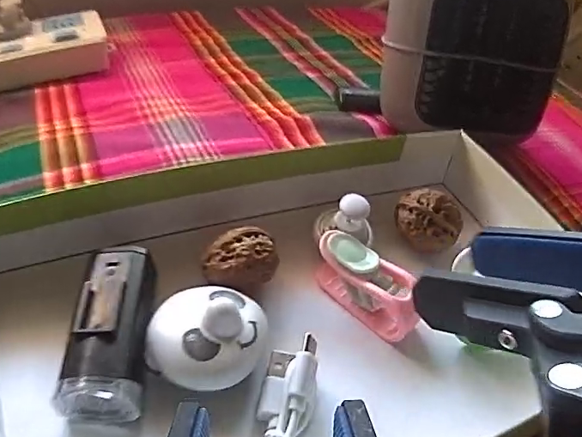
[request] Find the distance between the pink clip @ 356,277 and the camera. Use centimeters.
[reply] 20 centimeters.
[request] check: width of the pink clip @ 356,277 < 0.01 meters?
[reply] No.
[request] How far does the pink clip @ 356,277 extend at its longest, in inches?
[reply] 2 inches.
